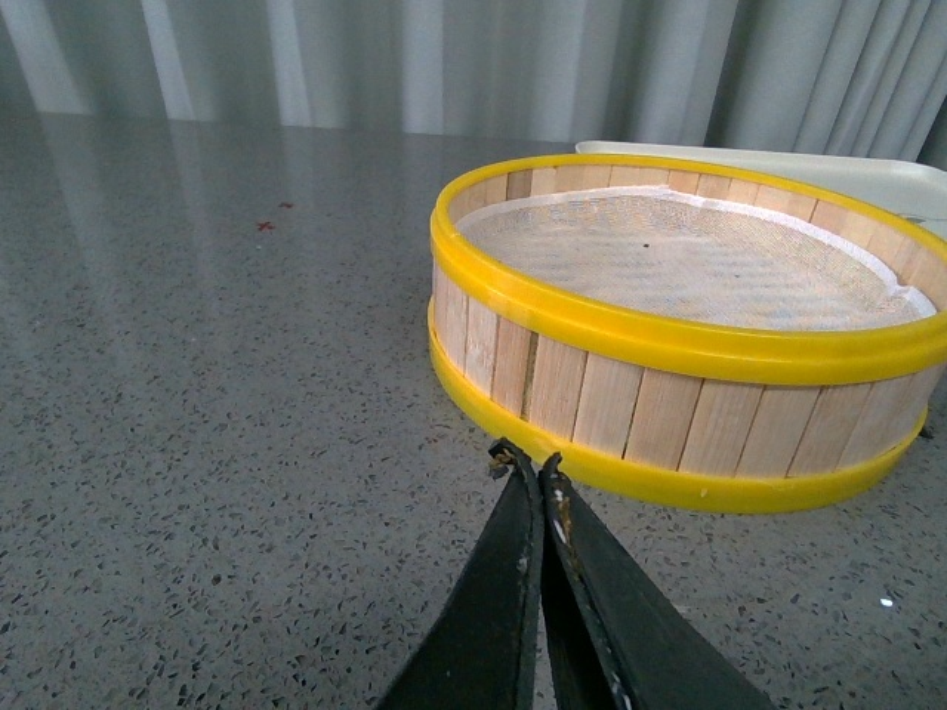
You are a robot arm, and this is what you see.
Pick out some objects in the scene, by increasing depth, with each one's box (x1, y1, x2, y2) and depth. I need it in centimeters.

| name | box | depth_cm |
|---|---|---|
| round wooden tray | [429, 155, 947, 512] | 18.2 |
| white tray | [576, 141, 947, 238] | 60.0 |

